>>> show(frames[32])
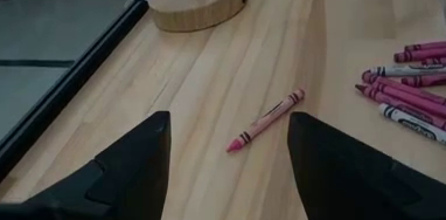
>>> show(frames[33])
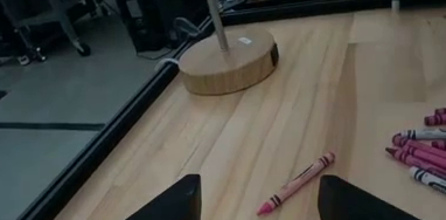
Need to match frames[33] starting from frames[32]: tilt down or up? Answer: up
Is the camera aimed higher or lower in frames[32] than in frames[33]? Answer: lower
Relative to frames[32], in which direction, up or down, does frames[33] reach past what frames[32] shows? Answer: up
